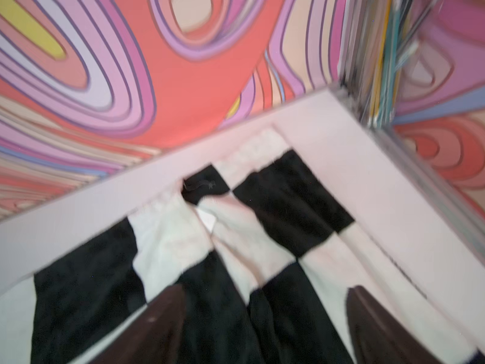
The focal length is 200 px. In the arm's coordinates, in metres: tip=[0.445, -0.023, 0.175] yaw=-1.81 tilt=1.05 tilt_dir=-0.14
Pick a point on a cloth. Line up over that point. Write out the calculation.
Cloth: at (291, 284)
Going straight down, the gripper lands at: (295, 315)
Offset right in the picture: about -0.003 m
Offset up in the picture: about 0.028 m
Picture right, in the arm's axes = (cos(yaw), sin(yaw)) = (cos(-1.81), sin(-1.81)) = (-0.237, -0.972)
Picture up, in the arm's axes = (-sin(yaw), cos(yaw)) = (0.972, -0.237)
Move = offset right * picture right + offset up * picture up = -0.003 * (-0.237, -0.972) + 0.028 * (0.972, -0.237) = (0.028, -0.004) m
Goal = tip + move = (0.445, -0.023) + (0.028, -0.004) = (0.473, -0.027) m
Length of the move = sqrt(0.028^2 + (-0.004)^2) = 0.028 m
Lined up already (within 0.02 m)? 0.028 >= 0.02, so no
